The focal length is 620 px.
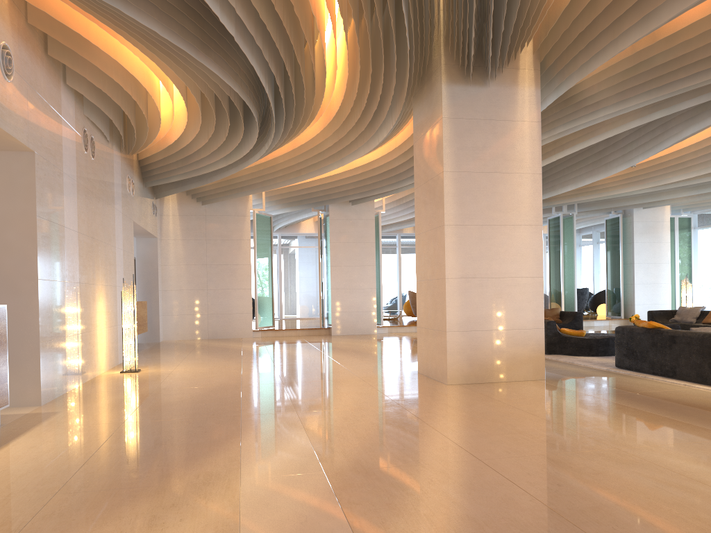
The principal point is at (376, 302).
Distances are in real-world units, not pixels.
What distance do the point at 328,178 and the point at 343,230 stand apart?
77.8 inches

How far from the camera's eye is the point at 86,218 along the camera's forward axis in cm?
832

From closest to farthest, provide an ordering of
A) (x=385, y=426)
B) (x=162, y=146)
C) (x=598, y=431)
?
(x=598, y=431), (x=385, y=426), (x=162, y=146)

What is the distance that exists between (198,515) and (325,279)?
14553mm

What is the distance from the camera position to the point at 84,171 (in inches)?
325

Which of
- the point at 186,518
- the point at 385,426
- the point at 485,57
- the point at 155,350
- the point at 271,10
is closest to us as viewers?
the point at 186,518

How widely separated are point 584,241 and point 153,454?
24.4 meters

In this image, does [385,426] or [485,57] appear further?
[485,57]

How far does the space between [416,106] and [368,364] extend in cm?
386

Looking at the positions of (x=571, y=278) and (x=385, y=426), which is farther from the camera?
(x=571, y=278)

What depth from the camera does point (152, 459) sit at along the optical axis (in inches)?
162

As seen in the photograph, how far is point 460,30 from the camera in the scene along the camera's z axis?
21.6 feet

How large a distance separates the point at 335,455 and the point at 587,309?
22266 mm

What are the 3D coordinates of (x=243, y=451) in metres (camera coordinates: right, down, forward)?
(-0.93, 1.04, 4.29)

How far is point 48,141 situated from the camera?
675 cm

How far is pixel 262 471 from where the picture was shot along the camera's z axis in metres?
3.78

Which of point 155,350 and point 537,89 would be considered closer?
point 537,89

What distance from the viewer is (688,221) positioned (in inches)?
767

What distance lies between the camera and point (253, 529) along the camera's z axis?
2.84 meters

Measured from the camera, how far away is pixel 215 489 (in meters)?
3.45

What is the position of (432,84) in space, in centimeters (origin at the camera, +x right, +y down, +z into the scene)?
(68, -266, 753)

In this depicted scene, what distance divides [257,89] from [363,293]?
29.7 feet

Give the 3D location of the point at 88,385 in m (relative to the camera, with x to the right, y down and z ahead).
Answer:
(-3.64, 1.05, 7.77)
